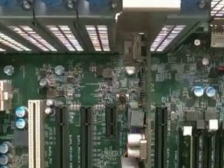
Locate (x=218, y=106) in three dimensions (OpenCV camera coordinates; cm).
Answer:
(8.8, 1.9, 24.9)

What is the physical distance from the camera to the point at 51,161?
0.812 feet

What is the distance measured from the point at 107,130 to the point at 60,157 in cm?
4.6

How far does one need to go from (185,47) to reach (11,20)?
0.15 metres

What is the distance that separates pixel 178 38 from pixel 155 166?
111 mm

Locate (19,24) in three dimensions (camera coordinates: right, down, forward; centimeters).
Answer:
(-4.7, -3.0, 15.7)

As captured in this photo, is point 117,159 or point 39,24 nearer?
point 39,24

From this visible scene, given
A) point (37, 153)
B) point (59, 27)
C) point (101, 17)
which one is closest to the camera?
point (101, 17)

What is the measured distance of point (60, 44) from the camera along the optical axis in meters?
0.21

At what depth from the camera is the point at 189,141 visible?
226 millimetres

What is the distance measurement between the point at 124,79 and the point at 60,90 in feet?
0.18

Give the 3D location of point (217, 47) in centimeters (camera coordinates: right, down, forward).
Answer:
(8.6, -2.9, 24.9)

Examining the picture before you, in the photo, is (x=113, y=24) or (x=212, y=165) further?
(x=212, y=165)

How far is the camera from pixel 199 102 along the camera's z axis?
249mm

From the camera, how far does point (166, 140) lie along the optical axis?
9.58 inches

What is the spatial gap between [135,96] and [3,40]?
111mm

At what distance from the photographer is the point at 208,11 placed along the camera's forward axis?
144mm

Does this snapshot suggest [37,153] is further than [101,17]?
Yes

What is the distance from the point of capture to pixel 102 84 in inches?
9.92

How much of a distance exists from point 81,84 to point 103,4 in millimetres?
118

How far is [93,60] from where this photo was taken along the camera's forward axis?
0.832 feet

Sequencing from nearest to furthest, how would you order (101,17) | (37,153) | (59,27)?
(101,17), (59,27), (37,153)

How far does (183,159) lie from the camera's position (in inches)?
9.37
